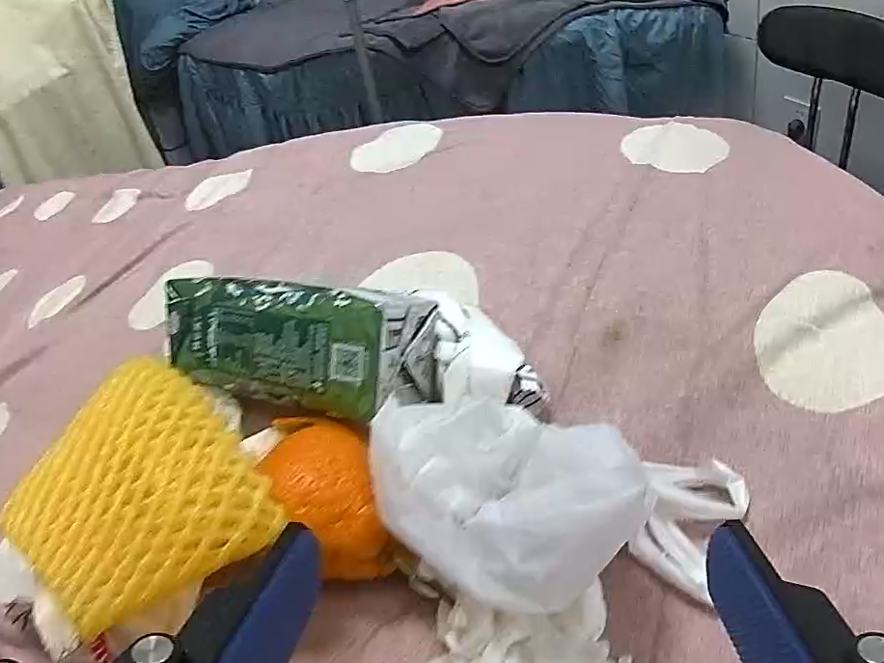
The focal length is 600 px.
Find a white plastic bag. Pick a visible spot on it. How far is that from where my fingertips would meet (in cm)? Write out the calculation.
Where the fingertips would meet: pixel (521, 542), depth ≈ 12.9 cm
White plastic bag: pixel (515, 510), depth ≈ 14.8 cm
Forward = object depth - fingertip depth = 14.8 - 12.9 = 1.9 cm
Right of the fingertips ≈ -0.1 cm
Down from the fingertips ≈ -0.3 cm
Total distance = √(forward² + right² + down²) = √(1.9² + (-0.1)² + (-0.3)²) = 1.9 cm
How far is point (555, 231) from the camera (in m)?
0.29
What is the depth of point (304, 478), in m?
0.19
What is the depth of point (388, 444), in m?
0.17
